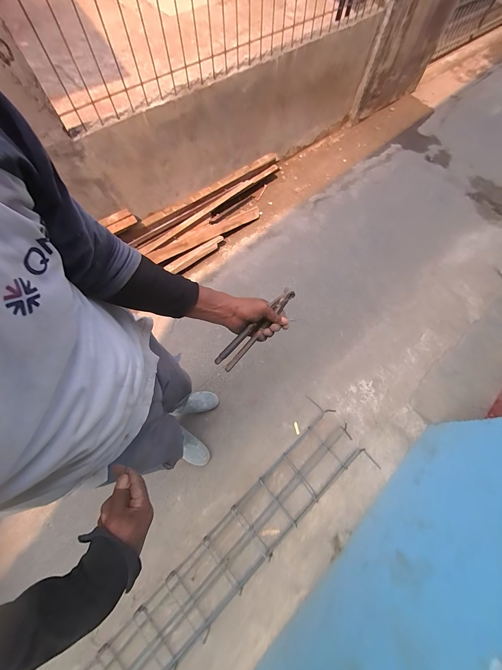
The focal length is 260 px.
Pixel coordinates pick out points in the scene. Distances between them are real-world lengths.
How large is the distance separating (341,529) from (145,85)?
7.062ft

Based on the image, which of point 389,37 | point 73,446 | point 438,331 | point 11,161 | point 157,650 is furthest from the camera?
point 389,37

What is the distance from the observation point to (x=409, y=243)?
1.77 metres

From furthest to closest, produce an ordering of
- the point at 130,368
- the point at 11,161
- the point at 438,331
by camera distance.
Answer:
the point at 438,331, the point at 130,368, the point at 11,161

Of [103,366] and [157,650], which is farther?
[157,650]

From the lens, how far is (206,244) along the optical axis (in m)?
1.68

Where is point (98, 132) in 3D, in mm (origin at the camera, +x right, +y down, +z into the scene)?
(-683, -907, 1174)

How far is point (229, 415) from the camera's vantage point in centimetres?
134.6

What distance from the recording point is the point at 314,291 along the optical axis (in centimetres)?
162.9

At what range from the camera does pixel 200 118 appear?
1.41 m

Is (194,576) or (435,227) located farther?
(435,227)

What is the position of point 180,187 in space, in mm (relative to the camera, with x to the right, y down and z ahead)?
(-428, -900, 1600)

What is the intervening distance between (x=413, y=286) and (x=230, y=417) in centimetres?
139.2

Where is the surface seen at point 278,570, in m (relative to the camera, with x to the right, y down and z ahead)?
(0.117, 0.994, 1.130)

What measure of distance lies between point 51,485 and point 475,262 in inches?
85.78

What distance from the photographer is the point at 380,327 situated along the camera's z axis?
1.52 meters

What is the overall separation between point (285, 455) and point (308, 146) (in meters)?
2.30

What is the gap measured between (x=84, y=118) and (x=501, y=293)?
7.766ft

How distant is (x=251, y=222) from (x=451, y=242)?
1339 millimetres

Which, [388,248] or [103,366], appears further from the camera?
[388,248]

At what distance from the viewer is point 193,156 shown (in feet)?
5.02

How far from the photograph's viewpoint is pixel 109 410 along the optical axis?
0.37 meters

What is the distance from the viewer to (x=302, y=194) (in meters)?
2.02
